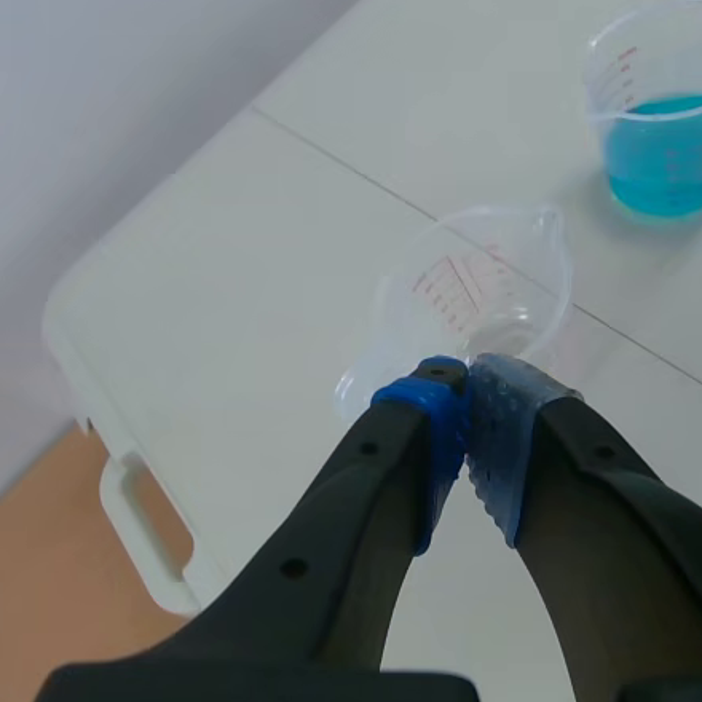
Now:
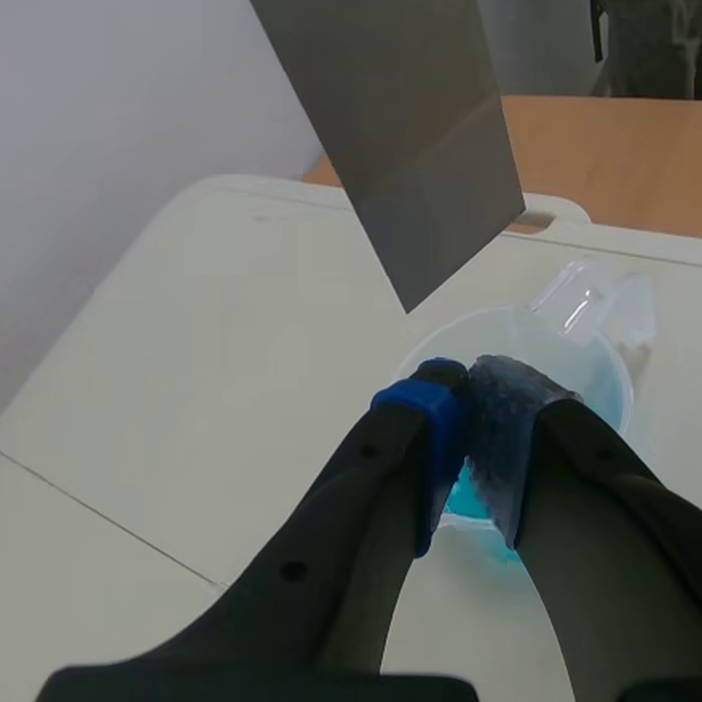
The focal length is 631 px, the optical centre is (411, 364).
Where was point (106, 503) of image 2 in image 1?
[335, 151]
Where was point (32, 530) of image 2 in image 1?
[278, 162]
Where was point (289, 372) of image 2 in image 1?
[495, 80]
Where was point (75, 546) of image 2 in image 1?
[309, 174]
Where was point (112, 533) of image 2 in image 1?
[338, 169]
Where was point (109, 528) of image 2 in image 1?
[336, 166]
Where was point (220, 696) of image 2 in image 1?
on the gripper
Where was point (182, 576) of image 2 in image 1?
[387, 199]
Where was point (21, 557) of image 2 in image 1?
[268, 178]
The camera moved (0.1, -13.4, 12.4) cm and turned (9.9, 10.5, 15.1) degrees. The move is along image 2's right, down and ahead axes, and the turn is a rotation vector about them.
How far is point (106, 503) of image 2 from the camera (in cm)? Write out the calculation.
Same point in image 1: (335, 151)
Lens distortion: small
Without the rotation = (335, 151) rotated by (-9.9, -10.5, -15.1) degrees = (180, 301)
Shift in y = 301 - 503 = -202 px
Pixels from centre = 301 - 364 = -63 px
Depth = (focal length * move down - pixels from centre * move ahead) / shift = (631 * (-13.4) - (-63) * 12.4) / (-202) = (-8455.4 - (-781.2)) / (-202) = -7674.2 / (-202) = 38.0 cm
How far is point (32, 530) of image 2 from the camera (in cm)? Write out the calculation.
Same point in image 1: (278, 162)
Lens distortion: small
Without the rotation = (278, 162) rotated by (-9.9, -10.5, -15.1) degrees = (123, 325)
Shift in y = 325 - 530 = -205 px
Pixels from centre = 325 - 364 = -39 px
Depth = (focal length * move down - pixels from centre * move ahead) / shift = (631 * (-13.4) - (-39) * 12.4) / (-205) = (-8455.4 - (-483.6)) / (-205) = -7971.8 / (-205) = 38.9 cm
